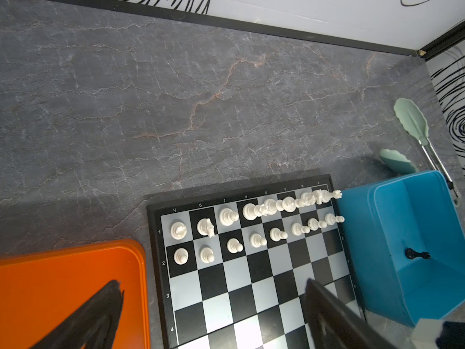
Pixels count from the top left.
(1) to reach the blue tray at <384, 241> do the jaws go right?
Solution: yep
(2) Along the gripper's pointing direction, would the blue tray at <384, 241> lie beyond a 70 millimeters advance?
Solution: yep
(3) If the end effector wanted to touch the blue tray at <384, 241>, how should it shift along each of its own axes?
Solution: 232 millimeters to the right, then 103 millimeters down, then 135 millimeters forward
